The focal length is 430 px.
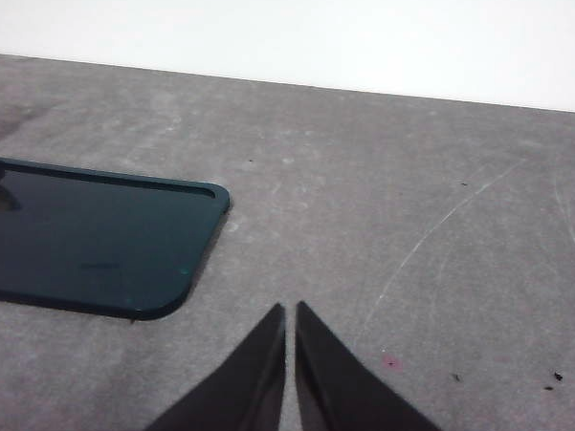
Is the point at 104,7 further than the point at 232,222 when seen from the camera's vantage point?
Yes

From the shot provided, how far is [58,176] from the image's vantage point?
0.40 metres

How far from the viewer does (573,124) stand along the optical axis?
0.62m

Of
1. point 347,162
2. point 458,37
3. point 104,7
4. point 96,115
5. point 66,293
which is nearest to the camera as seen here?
point 66,293

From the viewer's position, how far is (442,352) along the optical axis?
262mm

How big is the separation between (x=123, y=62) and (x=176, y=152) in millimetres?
339

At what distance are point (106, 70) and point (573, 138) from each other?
0.69 metres

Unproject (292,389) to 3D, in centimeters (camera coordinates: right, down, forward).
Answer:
(0.3, 9.4, 23.3)

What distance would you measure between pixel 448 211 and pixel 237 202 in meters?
0.19

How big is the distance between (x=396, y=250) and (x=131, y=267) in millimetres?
200

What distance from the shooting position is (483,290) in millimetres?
310

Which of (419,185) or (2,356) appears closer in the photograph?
(2,356)

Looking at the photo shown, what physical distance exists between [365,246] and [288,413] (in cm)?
15.8

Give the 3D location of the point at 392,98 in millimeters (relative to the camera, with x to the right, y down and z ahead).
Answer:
(162, -180, 663)

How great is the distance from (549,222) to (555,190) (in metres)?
0.07

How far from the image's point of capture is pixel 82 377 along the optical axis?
0.23 meters

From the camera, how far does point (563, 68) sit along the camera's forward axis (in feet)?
2.06

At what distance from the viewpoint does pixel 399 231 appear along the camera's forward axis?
36.5 centimetres

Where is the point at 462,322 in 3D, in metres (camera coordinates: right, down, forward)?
(0.114, 0.070, 0.283)

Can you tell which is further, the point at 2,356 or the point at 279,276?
the point at 279,276

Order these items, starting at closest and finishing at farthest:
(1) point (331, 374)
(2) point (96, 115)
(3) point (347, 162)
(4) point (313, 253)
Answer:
(1) point (331, 374), (4) point (313, 253), (3) point (347, 162), (2) point (96, 115)

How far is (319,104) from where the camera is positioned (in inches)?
24.54

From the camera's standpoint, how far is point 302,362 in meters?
0.10
